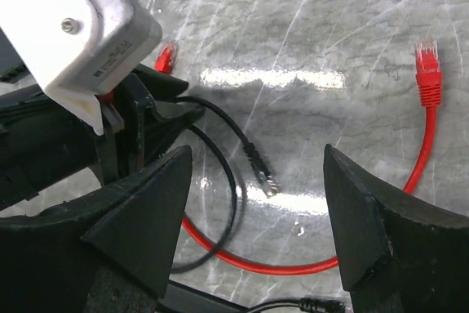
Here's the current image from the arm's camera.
* **the red plug at pixel <428, 76> width (centimeters):** 1.4
